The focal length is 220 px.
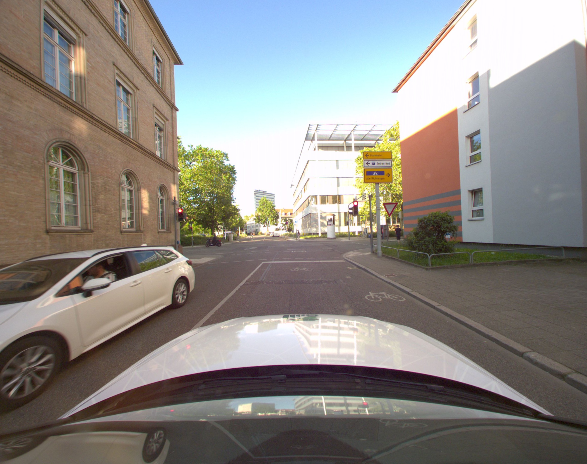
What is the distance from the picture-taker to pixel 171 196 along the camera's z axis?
1420 cm

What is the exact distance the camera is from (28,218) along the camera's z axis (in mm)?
5863

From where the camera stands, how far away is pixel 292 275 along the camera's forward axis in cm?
769

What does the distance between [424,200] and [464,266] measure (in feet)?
27.5

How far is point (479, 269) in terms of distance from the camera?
7.03m

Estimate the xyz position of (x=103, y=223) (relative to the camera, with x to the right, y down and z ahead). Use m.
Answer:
(-7.46, -0.29, 8.44)

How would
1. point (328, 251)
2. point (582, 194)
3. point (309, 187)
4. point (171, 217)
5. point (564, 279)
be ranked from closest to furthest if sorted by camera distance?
point (564, 279) < point (582, 194) < point (171, 217) < point (328, 251) < point (309, 187)

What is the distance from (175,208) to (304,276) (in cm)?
1065

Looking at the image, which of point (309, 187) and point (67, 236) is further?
point (309, 187)

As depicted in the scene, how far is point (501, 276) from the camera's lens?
5.97 m

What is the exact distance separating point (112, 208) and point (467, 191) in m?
16.6

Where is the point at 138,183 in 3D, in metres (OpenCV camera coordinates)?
(-7.81, -2.28, 10.77)

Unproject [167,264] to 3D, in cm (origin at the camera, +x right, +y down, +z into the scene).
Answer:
(-279, 72, 472)

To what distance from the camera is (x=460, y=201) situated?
11882 mm

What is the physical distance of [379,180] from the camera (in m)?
11.2

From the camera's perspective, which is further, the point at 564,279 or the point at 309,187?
the point at 309,187

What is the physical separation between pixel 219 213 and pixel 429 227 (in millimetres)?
36473

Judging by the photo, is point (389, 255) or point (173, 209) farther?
point (173, 209)

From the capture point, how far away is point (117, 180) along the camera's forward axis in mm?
9294

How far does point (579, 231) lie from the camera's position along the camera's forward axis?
23.8ft

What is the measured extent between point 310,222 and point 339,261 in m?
37.5

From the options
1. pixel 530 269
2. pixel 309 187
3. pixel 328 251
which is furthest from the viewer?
pixel 309 187

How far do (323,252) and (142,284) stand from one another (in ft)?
41.5
